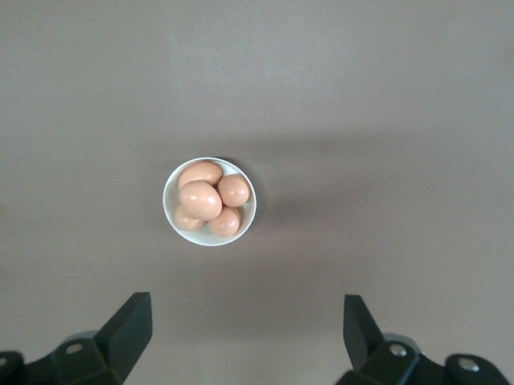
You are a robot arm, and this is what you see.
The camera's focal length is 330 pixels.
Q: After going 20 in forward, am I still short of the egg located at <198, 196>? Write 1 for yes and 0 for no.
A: 0
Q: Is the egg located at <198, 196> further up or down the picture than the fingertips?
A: The egg located at <198, 196> is further up in the picture.
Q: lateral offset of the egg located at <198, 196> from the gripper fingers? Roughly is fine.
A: Just about 0.08 m left.
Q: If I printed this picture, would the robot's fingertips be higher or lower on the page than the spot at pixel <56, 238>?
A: The robot's fingertips are lower in the picture.
